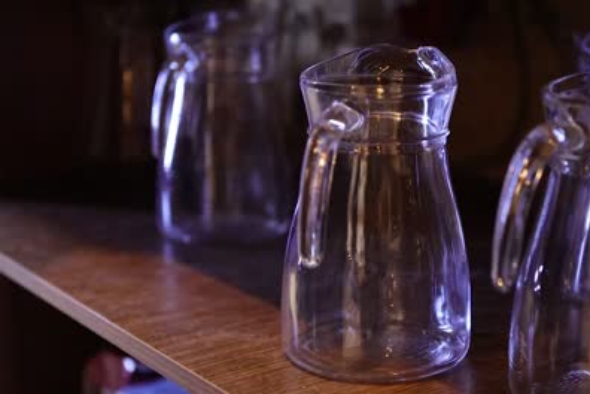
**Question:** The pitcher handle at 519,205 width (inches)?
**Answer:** Around 0.7in.

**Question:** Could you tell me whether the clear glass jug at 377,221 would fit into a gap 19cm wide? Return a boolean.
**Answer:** True

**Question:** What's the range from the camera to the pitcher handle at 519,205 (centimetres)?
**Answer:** Around 94.8cm.

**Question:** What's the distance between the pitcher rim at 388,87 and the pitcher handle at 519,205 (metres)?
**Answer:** Around 0.117m.

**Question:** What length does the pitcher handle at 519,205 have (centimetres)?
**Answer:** Around 9.9cm.

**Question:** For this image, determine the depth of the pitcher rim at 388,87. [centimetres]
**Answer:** Around 100.1cm.

